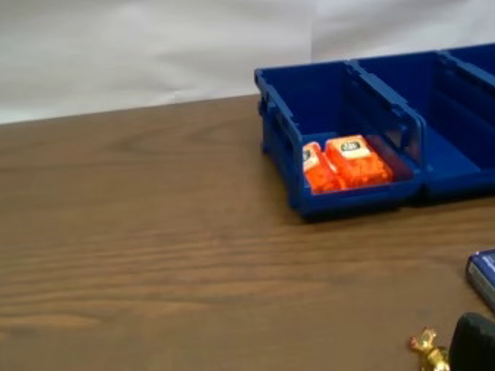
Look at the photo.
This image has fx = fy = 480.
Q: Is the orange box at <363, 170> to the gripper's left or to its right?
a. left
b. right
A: b
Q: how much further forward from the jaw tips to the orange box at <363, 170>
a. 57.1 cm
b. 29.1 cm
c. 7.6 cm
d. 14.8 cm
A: b
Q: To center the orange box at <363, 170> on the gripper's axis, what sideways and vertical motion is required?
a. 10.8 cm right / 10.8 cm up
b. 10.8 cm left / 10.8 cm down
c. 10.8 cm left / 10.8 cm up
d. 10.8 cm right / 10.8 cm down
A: d
